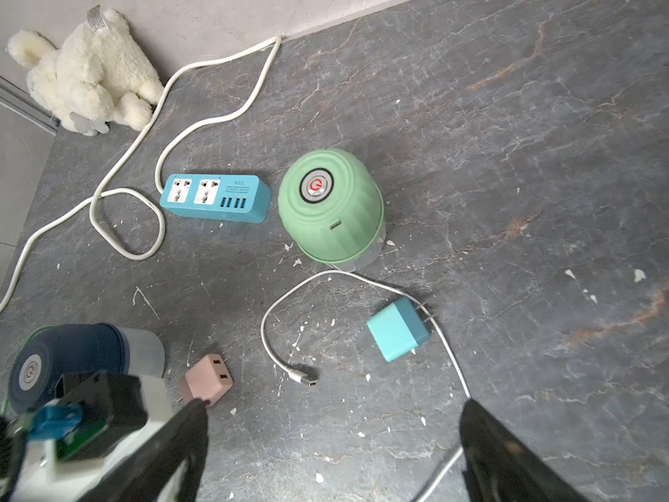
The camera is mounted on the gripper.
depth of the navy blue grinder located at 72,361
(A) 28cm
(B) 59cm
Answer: A
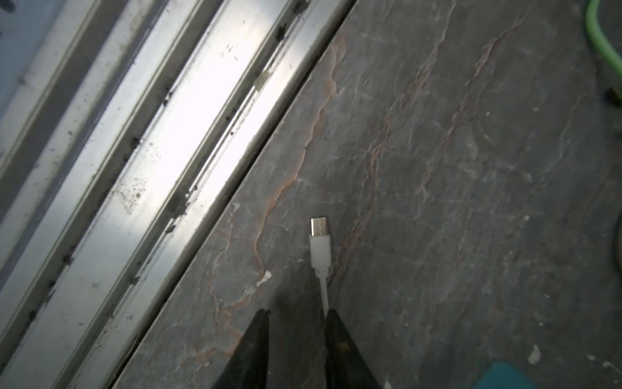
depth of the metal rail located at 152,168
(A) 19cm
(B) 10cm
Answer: B
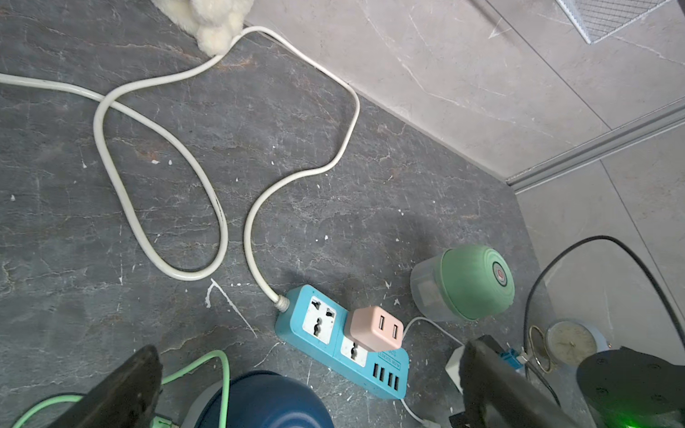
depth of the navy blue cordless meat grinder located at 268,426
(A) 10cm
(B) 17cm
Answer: B
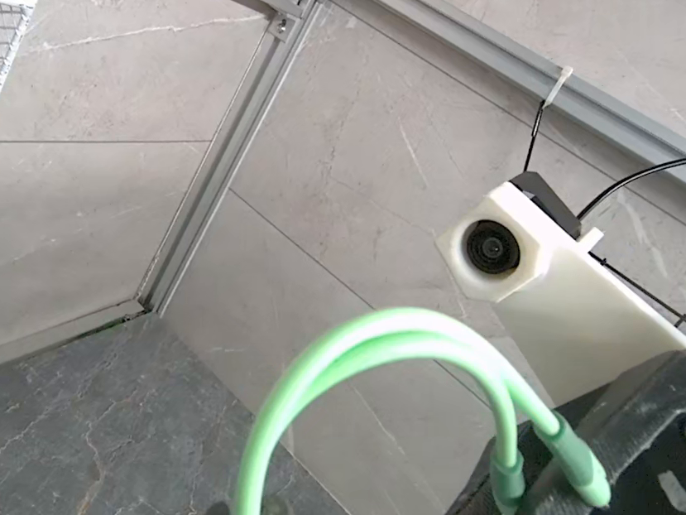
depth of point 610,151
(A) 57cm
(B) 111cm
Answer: A
